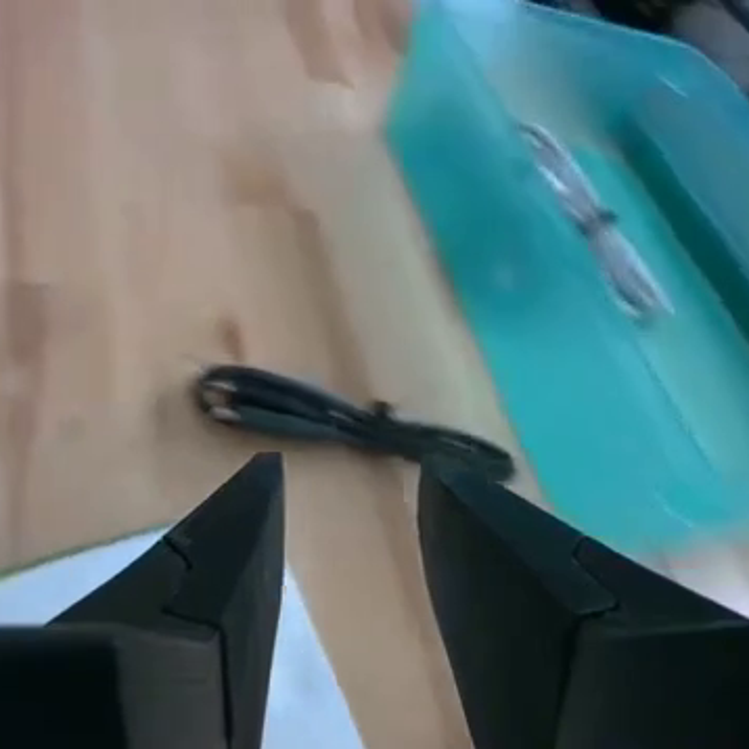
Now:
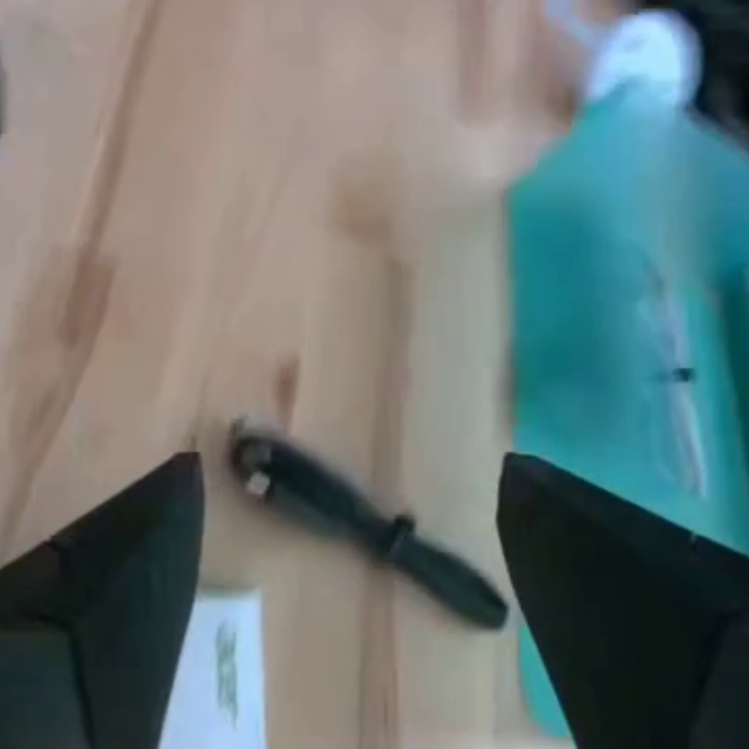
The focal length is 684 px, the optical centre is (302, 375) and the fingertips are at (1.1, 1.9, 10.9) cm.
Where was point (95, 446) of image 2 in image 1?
[72, 433]
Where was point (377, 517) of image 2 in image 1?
[354, 412]
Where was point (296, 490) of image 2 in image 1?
[266, 409]
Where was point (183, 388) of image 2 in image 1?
[136, 365]
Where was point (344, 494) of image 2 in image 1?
[313, 400]
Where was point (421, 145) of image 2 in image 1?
[285, 113]
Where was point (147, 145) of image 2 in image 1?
[39, 186]
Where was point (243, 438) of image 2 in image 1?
[203, 383]
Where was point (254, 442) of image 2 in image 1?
[212, 381]
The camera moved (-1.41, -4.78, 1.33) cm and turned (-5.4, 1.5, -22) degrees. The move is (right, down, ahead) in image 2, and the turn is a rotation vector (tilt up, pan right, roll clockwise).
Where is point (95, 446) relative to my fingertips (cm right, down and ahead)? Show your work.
In image 1: (72, 433)
Lens distortion: small
With the camera's turn undone = (72, 433) rotated by (5.4, -1.5, 22) degrees = (59, 275)
Parallax in y = 275 - 446 = -171 px
Pixels from centre = 275 - 375 = -100 px
Depth = (focal length * move down - pixels from centre * move ahead) / parallax = (684 * (-4.78) - (-100) * 1.33) / (-171) = (-3269.52 - (-133)) / (-171) = -3136.52 / (-171) = 18.3 cm
Right of the camera = (x - centre x) * depth / focal length = (95 - 302) * 18.3 / 684 = -5.5 cm
Down from the camera = (y - centre y) * depth / focal length = (446 - 375) * 18.3 / 684 = 1.9 cm
From the fingertips = (right, down, depth) - fingertips = (-5.5, 1.9, 18.3) - (1.1, 1.9, 10.9) = (-6.6, 0.0, 7.4) cm
Would the fingertips close on that exact spot? no
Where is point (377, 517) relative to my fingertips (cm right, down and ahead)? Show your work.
In image 1: (354, 412)
Lens distortion: small
With the camera's turn undone = (354, 412) rotated by (5.4, -1.5, 22) degrees = (331, 362)
Parallax in y = 362 - 517 = -155 px
Pixels from centre = 362 - 375 = -13 px
Depth = (focal length * move down - pixels from centre * move ahead) / parallax = (684 * (-4.78) - (-13) * 1.33) / (-155) = (-3269.52 - (-17.29)) / (-155) = -3252.23 / (-155) = 21.0 cm
Right of the camera = (x - centre x) * depth / focal length = (377 - 302) * 21.0 / 684 = 2.3 cm
Down from the camera = (y - centre y) * depth / focal length = (517 - 375) * 21.0 / 684 = 4.4 cm
From the fingertips = (right, down, depth) - fingertips = (2.3, 4.4, 21.0) - (1.1, 1.9, 10.9) = (1.2, 2.5, 10.1) cm
Would the fingertips close on that exact spot? no
